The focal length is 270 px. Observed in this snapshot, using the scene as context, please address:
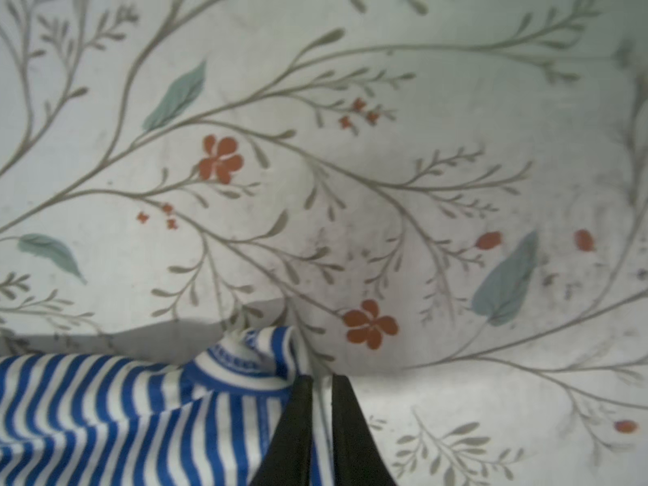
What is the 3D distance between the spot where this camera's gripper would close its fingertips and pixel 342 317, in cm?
2.5

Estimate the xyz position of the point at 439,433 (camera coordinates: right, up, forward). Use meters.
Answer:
(0.045, -0.070, 0.108)

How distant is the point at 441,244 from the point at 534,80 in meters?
0.054

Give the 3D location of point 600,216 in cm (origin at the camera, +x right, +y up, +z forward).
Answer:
(9.1, 0.8, 8.9)

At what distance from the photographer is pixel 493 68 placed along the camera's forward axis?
0.082 m

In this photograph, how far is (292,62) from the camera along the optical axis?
0.084m

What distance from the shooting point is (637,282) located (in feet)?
0.303

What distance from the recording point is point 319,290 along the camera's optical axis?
9.9cm

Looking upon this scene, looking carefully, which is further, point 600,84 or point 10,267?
point 10,267

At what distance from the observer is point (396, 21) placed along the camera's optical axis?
0.080 meters

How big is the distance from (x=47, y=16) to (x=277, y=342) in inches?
4.94

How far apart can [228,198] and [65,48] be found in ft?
0.224

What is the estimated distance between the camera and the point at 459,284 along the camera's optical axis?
0.314 ft

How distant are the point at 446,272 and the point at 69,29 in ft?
0.477

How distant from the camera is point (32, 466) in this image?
11.4 cm

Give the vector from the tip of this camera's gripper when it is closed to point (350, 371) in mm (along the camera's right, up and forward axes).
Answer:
(12, 2, 9)

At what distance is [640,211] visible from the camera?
8.8 cm

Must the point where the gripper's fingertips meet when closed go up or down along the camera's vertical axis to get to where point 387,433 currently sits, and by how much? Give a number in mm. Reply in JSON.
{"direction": "down", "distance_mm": 22}

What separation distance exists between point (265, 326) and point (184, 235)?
0.043 meters

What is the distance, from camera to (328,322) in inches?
3.98

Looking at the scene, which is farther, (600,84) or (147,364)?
(147,364)

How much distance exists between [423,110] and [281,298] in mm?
76

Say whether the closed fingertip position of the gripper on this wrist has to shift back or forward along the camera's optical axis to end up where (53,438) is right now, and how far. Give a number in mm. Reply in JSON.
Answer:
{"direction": "forward", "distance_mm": 19}

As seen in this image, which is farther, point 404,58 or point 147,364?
point 147,364

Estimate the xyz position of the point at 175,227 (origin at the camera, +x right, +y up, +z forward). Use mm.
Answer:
(-53, 5, 97)
